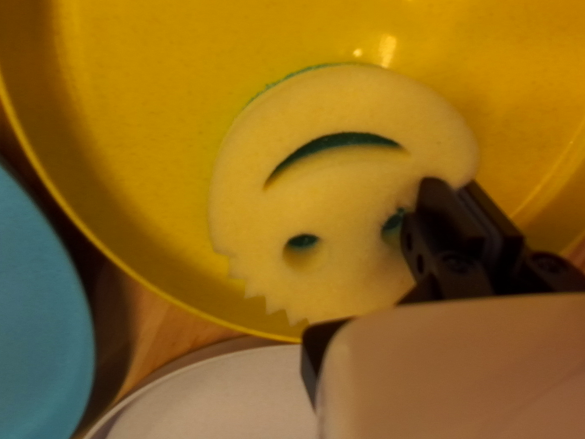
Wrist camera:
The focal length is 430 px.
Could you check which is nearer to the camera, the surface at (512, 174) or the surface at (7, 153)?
surface at (7, 153)

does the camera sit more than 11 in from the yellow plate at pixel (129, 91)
no

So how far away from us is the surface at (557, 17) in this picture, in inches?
6.8

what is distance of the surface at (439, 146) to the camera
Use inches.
5.7

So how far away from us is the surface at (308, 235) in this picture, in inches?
6.7

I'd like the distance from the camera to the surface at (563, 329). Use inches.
2.9

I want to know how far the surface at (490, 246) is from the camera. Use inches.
4.7

